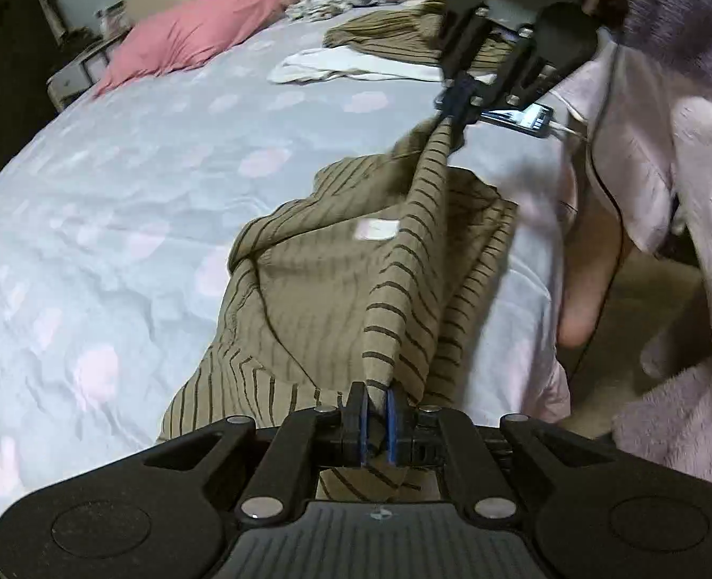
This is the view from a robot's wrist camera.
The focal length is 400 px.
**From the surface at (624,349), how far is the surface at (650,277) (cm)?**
23.7 cm

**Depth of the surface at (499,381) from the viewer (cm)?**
25.9 cm

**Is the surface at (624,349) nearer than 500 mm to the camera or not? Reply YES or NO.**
NO

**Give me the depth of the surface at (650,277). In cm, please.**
78.9 cm

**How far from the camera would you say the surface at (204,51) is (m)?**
0.894 m

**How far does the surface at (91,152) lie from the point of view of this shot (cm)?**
71.7 cm

